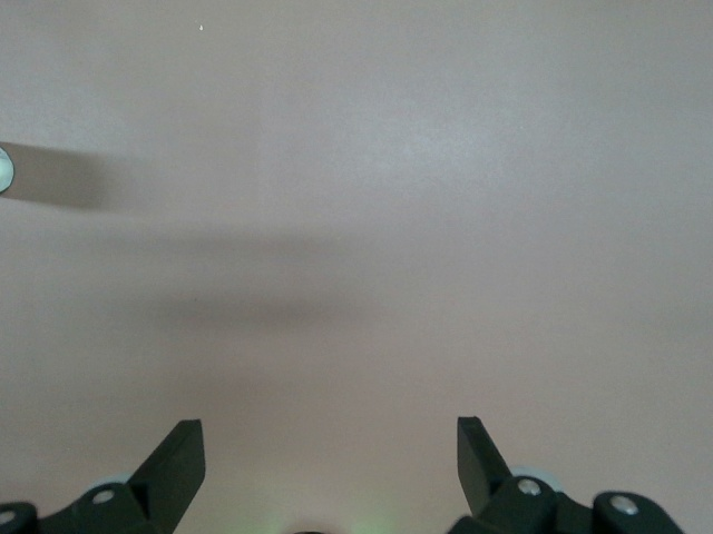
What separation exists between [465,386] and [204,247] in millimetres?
434

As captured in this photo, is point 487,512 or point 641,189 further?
point 641,189

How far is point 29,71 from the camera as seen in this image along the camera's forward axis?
1.823 ft

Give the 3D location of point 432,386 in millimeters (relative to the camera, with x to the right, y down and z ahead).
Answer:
(111, 178, 651)

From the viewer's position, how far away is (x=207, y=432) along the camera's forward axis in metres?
0.661

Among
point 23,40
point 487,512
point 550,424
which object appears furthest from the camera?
point 550,424

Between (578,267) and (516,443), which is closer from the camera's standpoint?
(578,267)

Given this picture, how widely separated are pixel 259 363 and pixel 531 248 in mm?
430

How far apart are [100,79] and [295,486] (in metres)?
0.653

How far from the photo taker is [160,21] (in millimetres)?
546

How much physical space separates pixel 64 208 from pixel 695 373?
0.953 meters

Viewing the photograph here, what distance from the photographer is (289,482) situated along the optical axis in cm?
68.1

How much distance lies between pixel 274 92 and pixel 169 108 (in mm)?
141

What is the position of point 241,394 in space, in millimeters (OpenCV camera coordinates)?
(-178, 190, 650)

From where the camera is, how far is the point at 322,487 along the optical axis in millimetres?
684

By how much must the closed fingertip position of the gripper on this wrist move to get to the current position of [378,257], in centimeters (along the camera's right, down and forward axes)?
(3.7, -7.6, 44.6)

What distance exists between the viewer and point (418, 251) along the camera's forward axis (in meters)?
0.609

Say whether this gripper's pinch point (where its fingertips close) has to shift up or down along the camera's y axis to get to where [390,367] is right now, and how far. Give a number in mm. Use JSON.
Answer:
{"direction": "down", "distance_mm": 88}

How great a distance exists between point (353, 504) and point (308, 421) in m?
0.165

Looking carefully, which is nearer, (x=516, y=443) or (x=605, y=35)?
(x=605, y=35)

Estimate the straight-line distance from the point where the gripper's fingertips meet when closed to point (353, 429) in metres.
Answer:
0.535

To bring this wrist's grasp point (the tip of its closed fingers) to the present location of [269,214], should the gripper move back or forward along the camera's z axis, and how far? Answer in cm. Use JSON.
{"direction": "forward", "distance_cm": 43.3}

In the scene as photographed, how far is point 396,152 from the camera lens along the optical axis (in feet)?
1.910

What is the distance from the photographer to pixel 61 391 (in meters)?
0.645

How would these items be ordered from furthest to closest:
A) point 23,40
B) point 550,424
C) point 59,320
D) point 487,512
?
1. point 550,424
2. point 59,320
3. point 23,40
4. point 487,512

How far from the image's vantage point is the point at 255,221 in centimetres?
59.8

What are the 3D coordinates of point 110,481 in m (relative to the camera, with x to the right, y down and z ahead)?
(-0.397, 0.340, 0.682)
